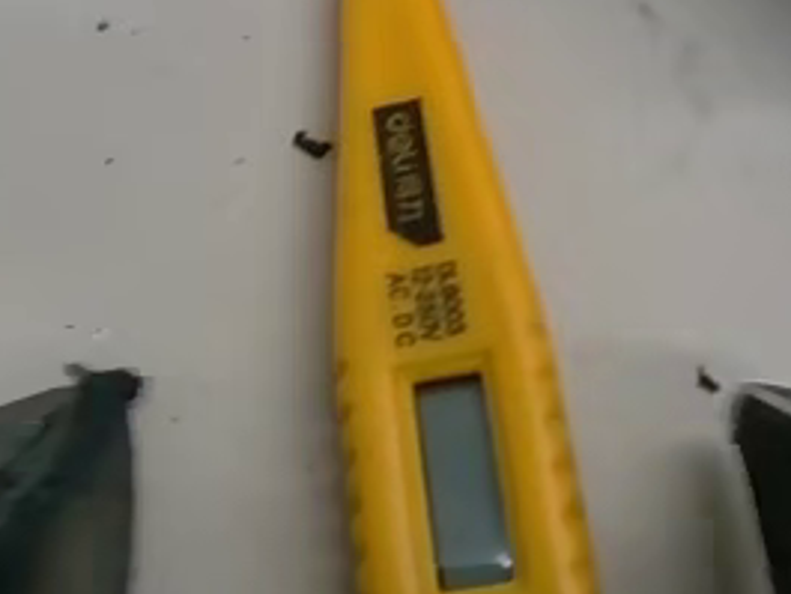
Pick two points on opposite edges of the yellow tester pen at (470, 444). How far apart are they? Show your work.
True size ≈ 1.8 cm
Edge pixels: (349, 460), (568, 432)
Apparent size = √((568 - 349)² + (460 - 432)²) = 221 px
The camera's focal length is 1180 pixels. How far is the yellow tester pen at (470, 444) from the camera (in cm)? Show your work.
Distance = focal length × true size / apparent size = 1180 × 1.8 / 221 = 9.6 cm
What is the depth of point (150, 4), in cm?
12.9
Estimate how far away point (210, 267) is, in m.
0.12
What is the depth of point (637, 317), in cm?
11.6
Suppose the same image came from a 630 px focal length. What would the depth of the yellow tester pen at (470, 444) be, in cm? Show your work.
Distance = focal length × true size / apparent size = 630 × 1.8 / 221 = 5.1 cm
